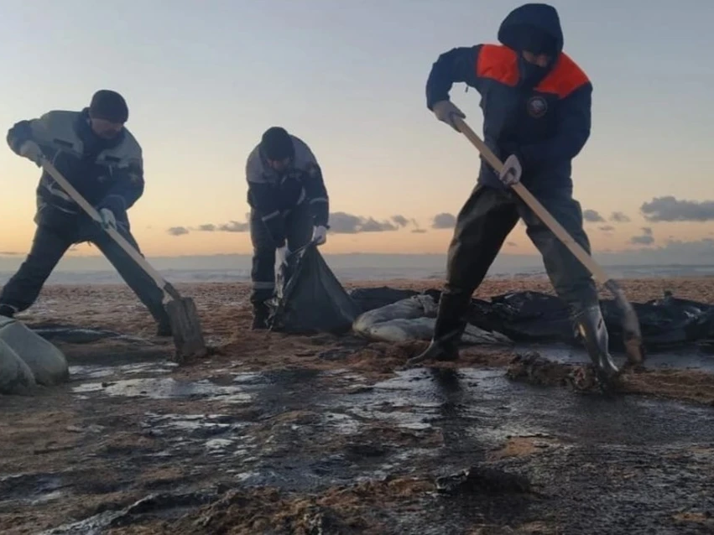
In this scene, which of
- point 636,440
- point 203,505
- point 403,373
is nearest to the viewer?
point 203,505

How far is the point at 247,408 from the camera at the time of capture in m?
3.38

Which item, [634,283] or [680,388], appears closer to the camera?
[680,388]

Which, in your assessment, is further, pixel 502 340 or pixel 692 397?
pixel 502 340

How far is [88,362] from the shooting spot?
520 centimetres

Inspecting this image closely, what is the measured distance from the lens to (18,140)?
21.0 feet

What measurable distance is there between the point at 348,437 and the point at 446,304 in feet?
6.73

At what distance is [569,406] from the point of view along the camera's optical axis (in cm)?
332

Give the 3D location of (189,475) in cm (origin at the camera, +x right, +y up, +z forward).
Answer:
(-54, -68, 229)

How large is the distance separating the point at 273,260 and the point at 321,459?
15.8 ft

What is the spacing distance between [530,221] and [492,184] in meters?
0.34

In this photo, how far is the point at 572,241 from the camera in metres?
3.91

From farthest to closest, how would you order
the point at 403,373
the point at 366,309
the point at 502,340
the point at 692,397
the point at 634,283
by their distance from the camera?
the point at 634,283 → the point at 366,309 → the point at 502,340 → the point at 403,373 → the point at 692,397

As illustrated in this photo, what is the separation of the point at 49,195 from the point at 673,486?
5811 mm

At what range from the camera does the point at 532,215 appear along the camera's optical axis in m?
4.10

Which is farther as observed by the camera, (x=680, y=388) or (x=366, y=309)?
(x=366, y=309)

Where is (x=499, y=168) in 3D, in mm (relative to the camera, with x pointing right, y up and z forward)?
(825, 570, 4095)

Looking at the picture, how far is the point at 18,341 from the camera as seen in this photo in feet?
13.7

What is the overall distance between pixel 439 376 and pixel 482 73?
183 centimetres

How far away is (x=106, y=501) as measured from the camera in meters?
2.05

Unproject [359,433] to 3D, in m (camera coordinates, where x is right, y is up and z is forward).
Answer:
(0.01, -0.66, 2.81)

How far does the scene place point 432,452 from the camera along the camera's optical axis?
8.34 feet

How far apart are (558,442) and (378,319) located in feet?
10.6
